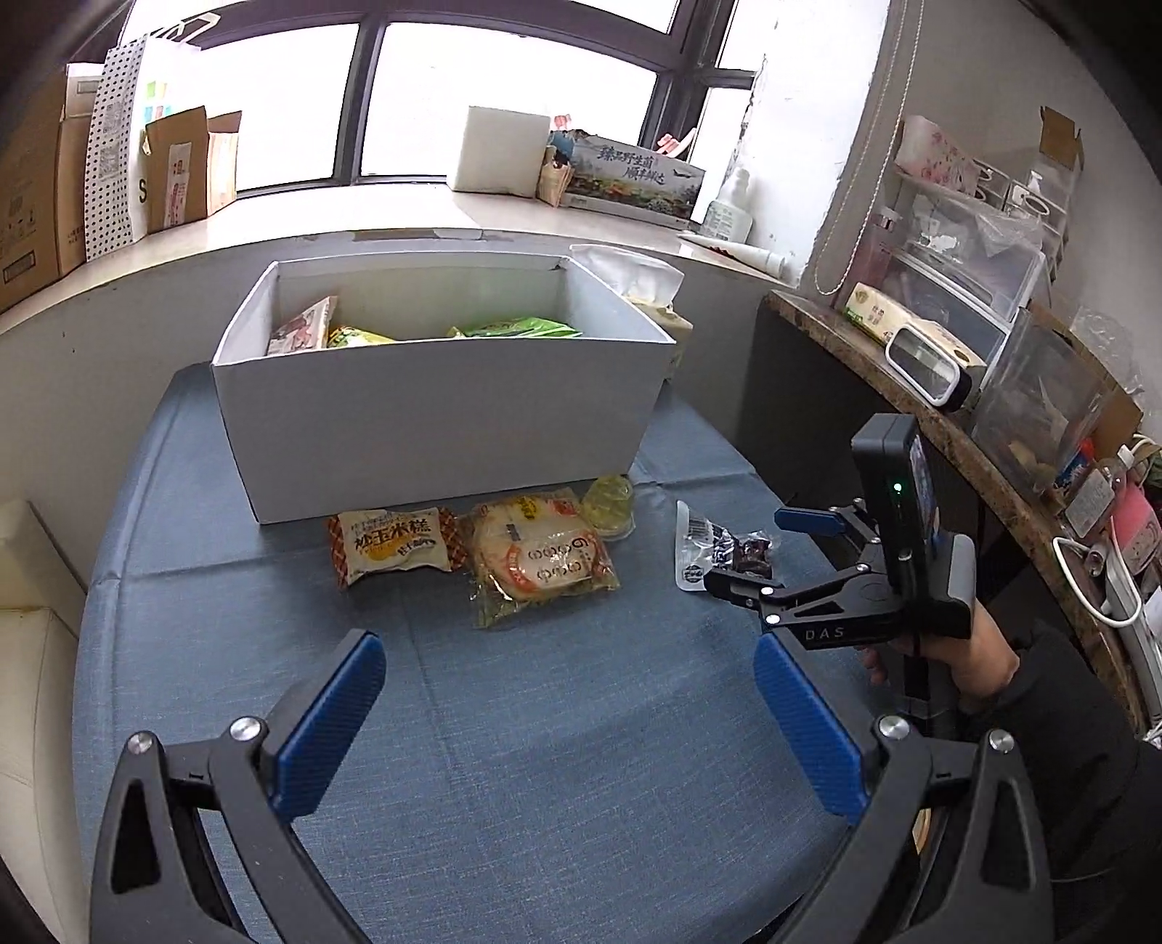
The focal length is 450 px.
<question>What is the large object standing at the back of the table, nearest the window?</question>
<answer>An open white box.</answer>
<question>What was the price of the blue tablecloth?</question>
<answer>The price of the tablecloth cannot be determined from the photo.</answer>
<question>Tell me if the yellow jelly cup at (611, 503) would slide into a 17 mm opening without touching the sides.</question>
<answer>No</answer>
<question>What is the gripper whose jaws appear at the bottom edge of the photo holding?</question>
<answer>That gripper is not holding anything, as its jaws are open and empty.</answer>
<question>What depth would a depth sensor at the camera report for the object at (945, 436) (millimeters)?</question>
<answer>408 mm</answer>
